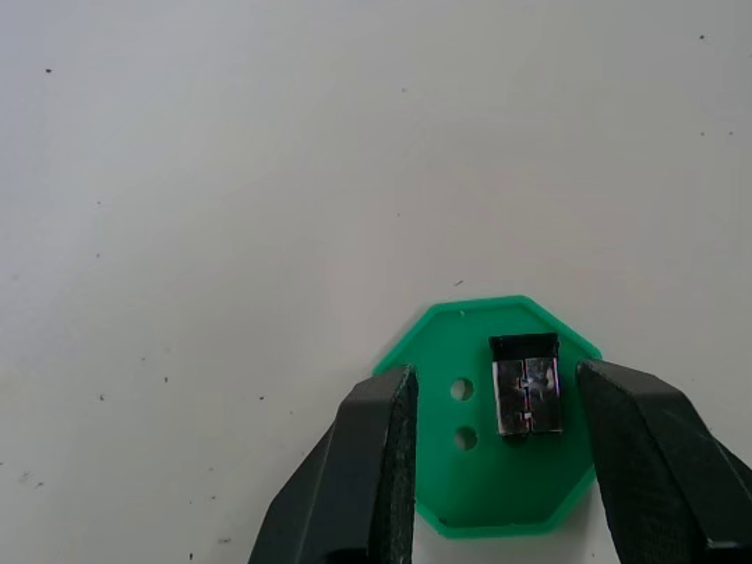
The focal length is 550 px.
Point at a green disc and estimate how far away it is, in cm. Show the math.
Pixel: (468, 472)
Opposite edges: (480, 300), (503, 536)
Apparent size = √((503 − 480)² + (536 − 300)²) = 237 px
Actual size ≈ 4.7 cm
Depth = focal length × actual size ÷ apparent size = 550 × 4.7 ÷ 237 = 10.9 cm
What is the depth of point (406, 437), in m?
0.09
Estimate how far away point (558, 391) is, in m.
0.11
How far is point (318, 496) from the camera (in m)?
0.06
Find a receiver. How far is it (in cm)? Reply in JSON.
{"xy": [529, 388], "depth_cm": 10.8}
